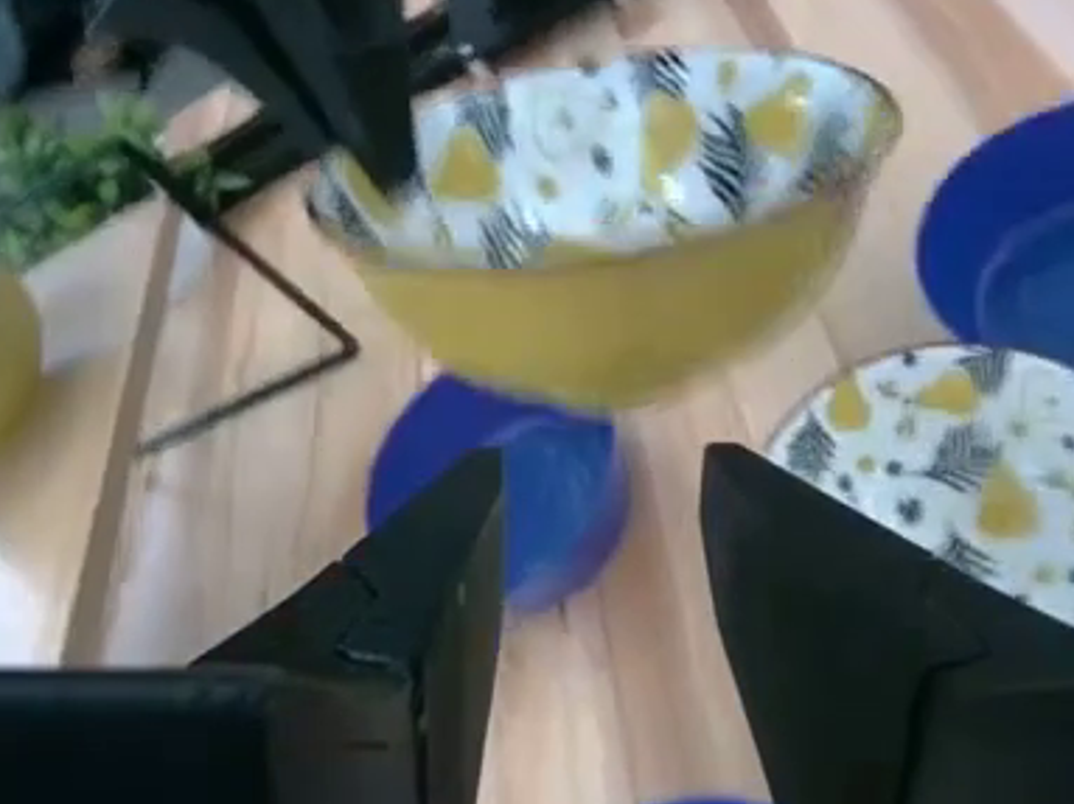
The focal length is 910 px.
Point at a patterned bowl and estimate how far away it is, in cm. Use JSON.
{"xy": [551, 228], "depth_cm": 25.0}
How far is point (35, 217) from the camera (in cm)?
57.0
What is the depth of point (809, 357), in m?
0.39
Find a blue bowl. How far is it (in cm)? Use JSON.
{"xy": [562, 452], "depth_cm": 42.3}
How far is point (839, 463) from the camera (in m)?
0.32
